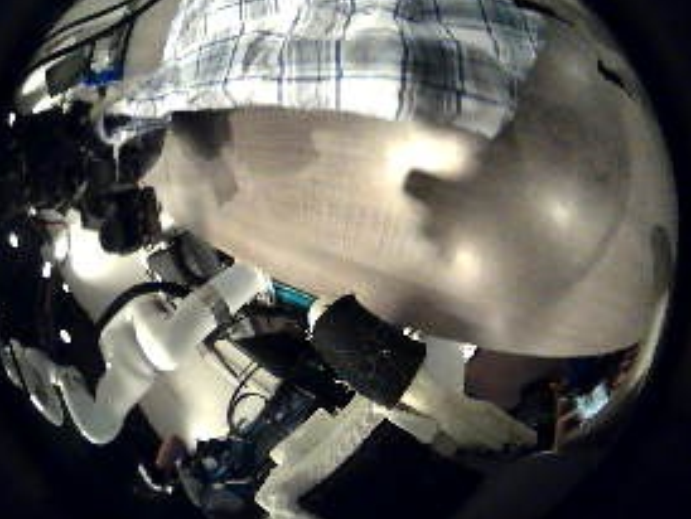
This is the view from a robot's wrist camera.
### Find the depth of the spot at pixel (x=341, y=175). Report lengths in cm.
15.7 centimetres

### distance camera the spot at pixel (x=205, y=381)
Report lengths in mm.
3092 millimetres

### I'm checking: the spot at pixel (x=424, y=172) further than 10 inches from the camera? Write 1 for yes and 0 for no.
0

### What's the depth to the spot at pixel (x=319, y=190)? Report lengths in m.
0.174 metres

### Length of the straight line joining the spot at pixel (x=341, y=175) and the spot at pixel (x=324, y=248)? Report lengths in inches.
3.3 inches

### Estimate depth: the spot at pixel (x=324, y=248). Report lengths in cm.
21.2 centimetres

